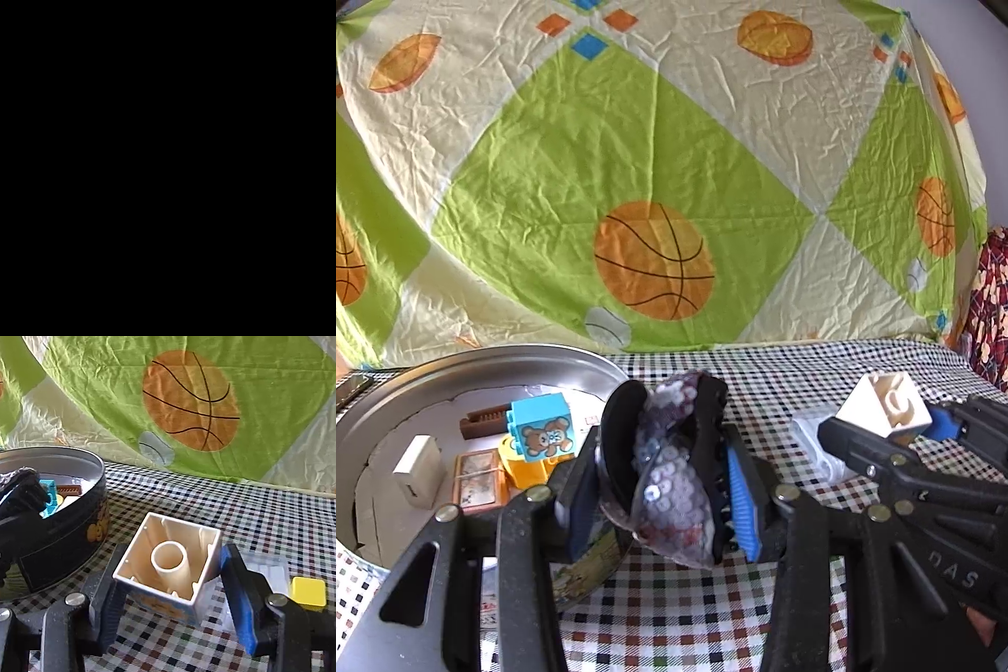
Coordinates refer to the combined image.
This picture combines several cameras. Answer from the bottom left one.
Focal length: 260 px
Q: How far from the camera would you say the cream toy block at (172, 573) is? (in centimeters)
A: 8.8 cm.
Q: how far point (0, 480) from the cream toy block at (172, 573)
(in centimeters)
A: 11.2 cm.
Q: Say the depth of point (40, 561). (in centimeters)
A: 19.6 cm.
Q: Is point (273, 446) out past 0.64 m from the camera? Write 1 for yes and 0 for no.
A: 0
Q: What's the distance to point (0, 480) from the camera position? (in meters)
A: 0.126 m.
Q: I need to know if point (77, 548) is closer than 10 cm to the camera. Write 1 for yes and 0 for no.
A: 0
